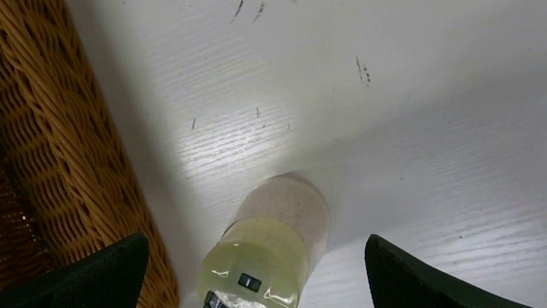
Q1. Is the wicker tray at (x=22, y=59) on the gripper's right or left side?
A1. left

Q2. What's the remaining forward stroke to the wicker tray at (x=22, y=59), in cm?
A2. 10.6

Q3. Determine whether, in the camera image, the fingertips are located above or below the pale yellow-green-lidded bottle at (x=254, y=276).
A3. above

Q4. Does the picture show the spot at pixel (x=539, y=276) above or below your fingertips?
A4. below

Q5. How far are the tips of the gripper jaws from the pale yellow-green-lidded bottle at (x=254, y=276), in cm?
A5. 1.8

